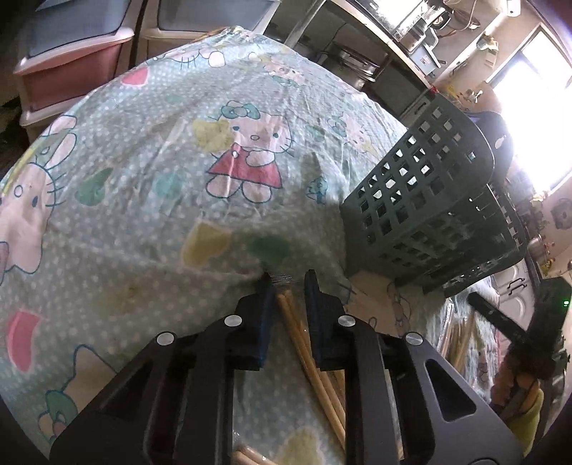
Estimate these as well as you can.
<question>How far apart are the spot at (290,341) and the spot at (356,381) in real space, point to point?</question>
<answer>5.8cm</answer>
<question>Straight-line distance, the spot at (429,309) to the spot at (301,146)?</question>
<answer>19.8cm</answer>
<question>Do you think the spot at (429,309) or the spot at (340,42) is closer to the camera?</question>
<answer>The spot at (429,309)</answer>
